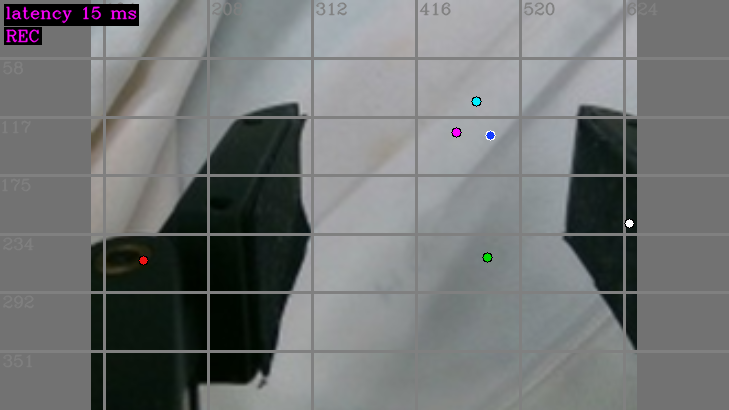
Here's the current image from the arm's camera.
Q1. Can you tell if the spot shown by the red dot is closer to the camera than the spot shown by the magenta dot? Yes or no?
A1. Yes.

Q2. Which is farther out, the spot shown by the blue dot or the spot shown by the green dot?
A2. The spot shown by the blue dot.

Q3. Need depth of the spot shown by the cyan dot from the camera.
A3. About 0.181 m.

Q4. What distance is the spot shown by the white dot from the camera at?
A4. About 0.089 m.

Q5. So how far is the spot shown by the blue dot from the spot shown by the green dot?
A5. About 0.041 m.

